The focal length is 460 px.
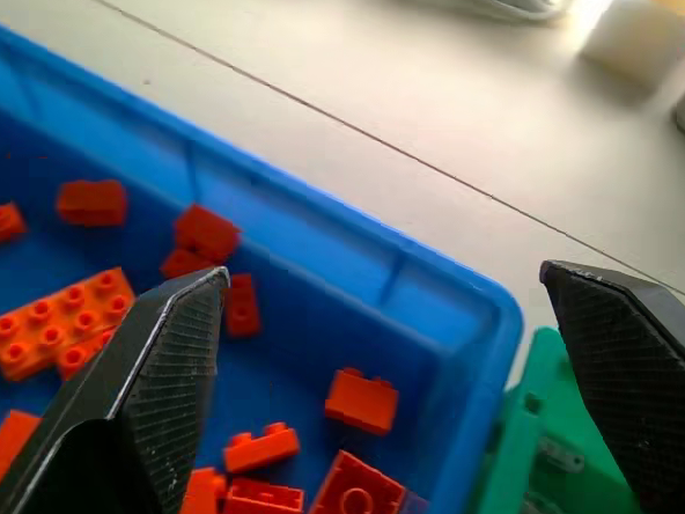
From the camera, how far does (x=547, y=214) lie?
1.001 feet

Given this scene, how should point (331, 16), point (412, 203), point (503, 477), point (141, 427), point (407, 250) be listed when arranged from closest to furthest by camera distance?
point (141, 427)
point (503, 477)
point (407, 250)
point (412, 203)
point (331, 16)

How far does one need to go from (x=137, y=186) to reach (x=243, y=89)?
117 millimetres

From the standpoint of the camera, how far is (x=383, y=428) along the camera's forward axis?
18.8 centimetres

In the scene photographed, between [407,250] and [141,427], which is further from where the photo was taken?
[407,250]

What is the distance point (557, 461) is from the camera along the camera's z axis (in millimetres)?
191

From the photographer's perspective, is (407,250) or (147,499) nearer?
(147,499)

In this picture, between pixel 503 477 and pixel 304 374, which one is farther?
pixel 304 374

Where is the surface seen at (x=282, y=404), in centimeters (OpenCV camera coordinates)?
(-2.6, 6.5, 20.2)

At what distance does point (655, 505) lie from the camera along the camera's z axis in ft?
0.21

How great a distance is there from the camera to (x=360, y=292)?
22.5 cm

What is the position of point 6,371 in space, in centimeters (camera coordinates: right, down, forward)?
(-14.1, 4.8, 18.8)

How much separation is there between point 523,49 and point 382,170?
0.22m

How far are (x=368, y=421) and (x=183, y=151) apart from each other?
145 mm

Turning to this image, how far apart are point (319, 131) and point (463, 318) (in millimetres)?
174

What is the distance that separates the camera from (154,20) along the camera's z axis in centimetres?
34.4

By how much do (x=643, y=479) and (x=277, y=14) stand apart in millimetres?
395

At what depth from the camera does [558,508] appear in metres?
0.19

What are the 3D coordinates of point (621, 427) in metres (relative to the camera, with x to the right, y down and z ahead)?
(0.045, 0.028, 0.074)

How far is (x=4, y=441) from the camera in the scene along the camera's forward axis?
168 mm

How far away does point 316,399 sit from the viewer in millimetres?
204

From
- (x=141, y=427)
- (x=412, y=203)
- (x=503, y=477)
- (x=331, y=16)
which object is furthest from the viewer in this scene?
(x=331, y=16)
